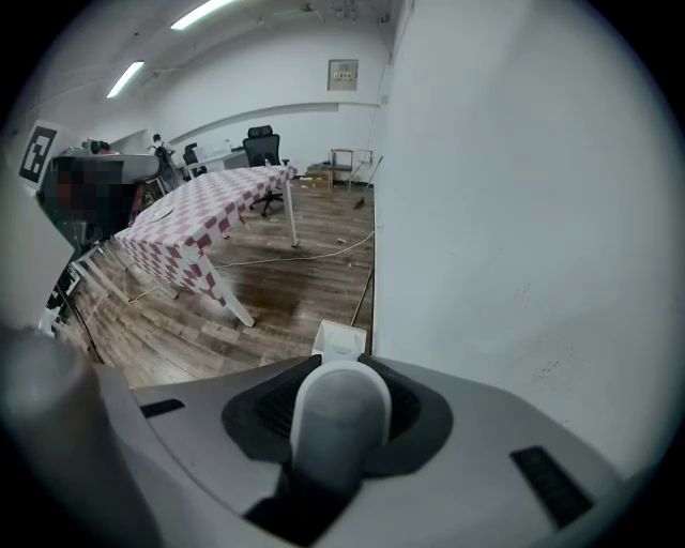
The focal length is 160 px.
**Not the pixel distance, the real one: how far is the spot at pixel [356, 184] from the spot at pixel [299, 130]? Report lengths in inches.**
58.8 inches.

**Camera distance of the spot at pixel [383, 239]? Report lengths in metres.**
1.130 metres.

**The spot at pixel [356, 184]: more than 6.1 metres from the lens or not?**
No.

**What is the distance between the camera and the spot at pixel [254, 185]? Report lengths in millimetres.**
762 millimetres.

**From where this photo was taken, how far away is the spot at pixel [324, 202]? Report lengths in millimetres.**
2289 millimetres.

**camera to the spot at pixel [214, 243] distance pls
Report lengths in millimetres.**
1586 millimetres.

